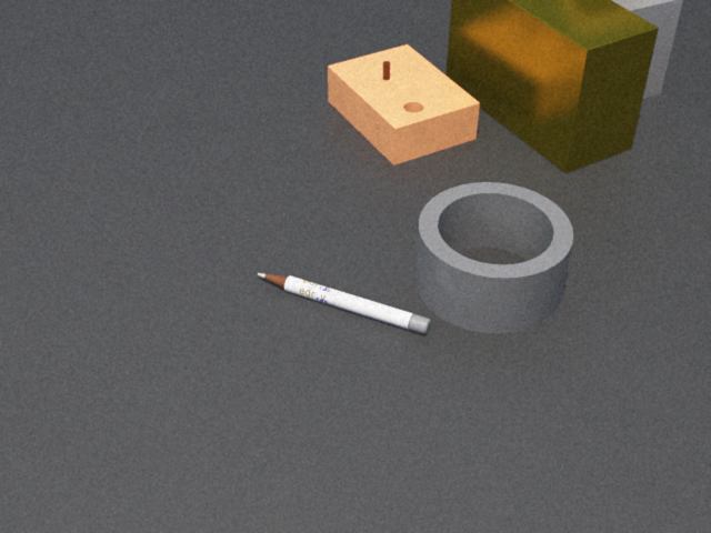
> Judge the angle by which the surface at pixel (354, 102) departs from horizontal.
90 degrees
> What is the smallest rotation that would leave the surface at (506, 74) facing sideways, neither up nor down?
0 degrees
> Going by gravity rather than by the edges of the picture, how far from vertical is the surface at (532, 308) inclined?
0 degrees
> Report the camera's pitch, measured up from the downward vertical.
49 degrees
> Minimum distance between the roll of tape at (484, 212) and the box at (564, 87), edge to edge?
0.10 meters
